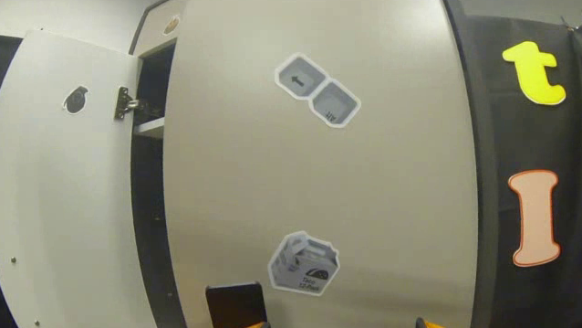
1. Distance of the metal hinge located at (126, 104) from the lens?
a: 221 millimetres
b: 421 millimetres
b
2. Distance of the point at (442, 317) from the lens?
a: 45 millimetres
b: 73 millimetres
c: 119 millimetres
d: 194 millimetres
d
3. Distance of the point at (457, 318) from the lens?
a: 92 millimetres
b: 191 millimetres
b
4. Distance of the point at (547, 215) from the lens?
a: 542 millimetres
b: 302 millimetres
a
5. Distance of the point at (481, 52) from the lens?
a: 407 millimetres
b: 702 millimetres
b
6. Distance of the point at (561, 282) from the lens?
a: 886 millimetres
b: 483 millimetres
b
